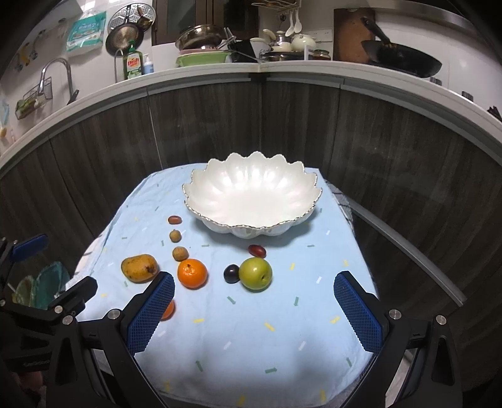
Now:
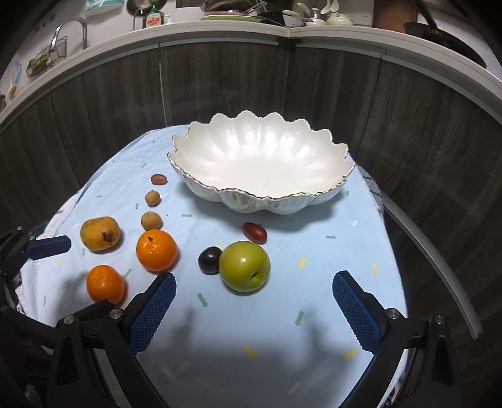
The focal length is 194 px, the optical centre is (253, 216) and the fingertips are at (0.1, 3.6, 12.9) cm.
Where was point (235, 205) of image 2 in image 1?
[241, 234]
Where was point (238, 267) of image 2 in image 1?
[253, 273]
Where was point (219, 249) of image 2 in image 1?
[237, 266]
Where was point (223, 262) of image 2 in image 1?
[242, 273]
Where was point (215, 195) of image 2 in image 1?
[227, 229]
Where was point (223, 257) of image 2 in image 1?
[242, 269]
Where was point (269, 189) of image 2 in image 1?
[262, 218]
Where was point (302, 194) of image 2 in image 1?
[285, 222]
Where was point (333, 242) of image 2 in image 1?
[312, 249]
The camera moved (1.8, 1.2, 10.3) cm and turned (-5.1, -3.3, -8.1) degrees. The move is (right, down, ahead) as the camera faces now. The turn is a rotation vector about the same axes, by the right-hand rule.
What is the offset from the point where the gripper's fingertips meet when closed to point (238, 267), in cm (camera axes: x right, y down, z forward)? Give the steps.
In image 1: (253, 273)
Lens distortion: small
Without the rotation = (253, 273) rotated by (5.1, 3.3, 8.1) degrees = (257, 255)
Parallax in x = 257 − 238 = 19 px
Pixels from centre = 257 − 253 = 4 px
Depth = (focal length × move right − pixels from centre × move ahead) / parallax = (194 × 1.8 − 4 × 10.3) / 19 = (349.2 − 41.2) / 19 = 308 / 19 = 16.2 cm
Right of the camera = (x − centre x) × depth / focal length = (238 − 253) × 16.2 / 194 = -1.3 cm
Down from the camera = (y − centre y) × depth / focal length = (267 − 216) × 16.2 / 194 = 4.3 cm
From the fingertips = (right, down, depth) − fingertips = (-1.3, 4.3, 16.2) − (0.1, 3.6, 12.9) = (-1.4, 0.7, 3.3) cm
Would the fingertips close on that exact spot? no
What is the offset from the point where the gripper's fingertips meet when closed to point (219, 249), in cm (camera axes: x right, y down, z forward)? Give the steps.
In image 1: (237, 266)
Lens distortion: small
Without the rotation = (237, 266) rotated by (5.1, 3.3, 8.1) degrees = (243, 246)
Parallax in x = 243 − 219 = 24 px
Pixels from centre = 243 − 253 = -10 px
Depth = (focal length × move right − pixels from centre × move ahead) / parallax = (194 × 1.8 − (-10) × 10.3) / 24 = (349.2 − (-103)) / 24 = 452.2 / 24 = 18.8 cm
Right of the camera = (x − centre x) × depth / focal length = (219 − 253) × 18.8 / 194 = -3.3 cm
Down from the camera = (y − centre y) × depth / focal length = (249 − 216) × 18.8 / 194 = 3.2 cm
From the fingertips = (right, down, depth) − fingertips = (-3.3, 3.2, 18.8) − (0.1, 3.6, 12.9) = (-3.4, -0.4, 5.9) cm
Would the fingertips close on that exact spot? no
